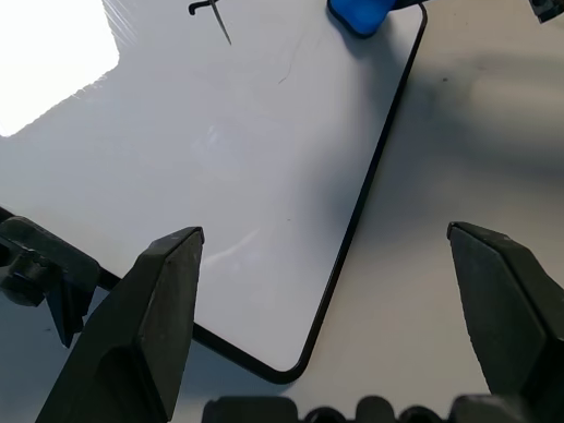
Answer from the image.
How far away does the eraser near 362,2 sit from the point where this was shot, in cm? A rough figure will do. Reply in plain English. -> The camera is 12 cm from the eraser near 362,2.
How far is point 48,226 from where the picture was taken, in cm? A rough figure will do. Reply in plain English. -> Estimated at 6 cm.
Give the 3D distance separating point 254,135 and the eraser near 362,2. Give it in cm. A rough figure will do. Reply in plain English. -> Best guess: 6 cm.
What's the as-the-crow-flies distance from point 48,226 to point 21,156, in cm? A rough figure will do. Reply in plain English. -> approx 1 cm
